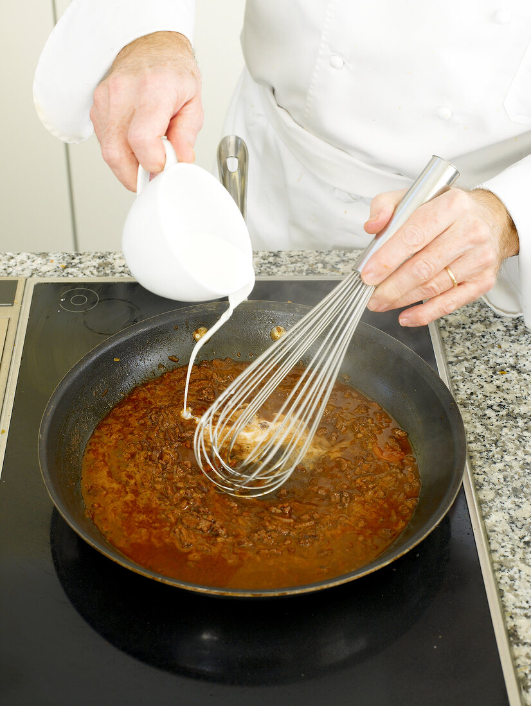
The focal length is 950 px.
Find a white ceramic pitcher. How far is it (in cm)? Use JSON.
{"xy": [186, 235], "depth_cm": 62.6}
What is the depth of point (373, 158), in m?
0.823
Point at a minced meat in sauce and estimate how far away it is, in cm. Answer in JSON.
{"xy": [243, 528], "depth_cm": 63.3}
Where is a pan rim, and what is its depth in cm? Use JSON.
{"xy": [207, 590], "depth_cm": 54.9}
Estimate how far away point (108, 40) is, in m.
0.729
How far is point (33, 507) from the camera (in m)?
0.646
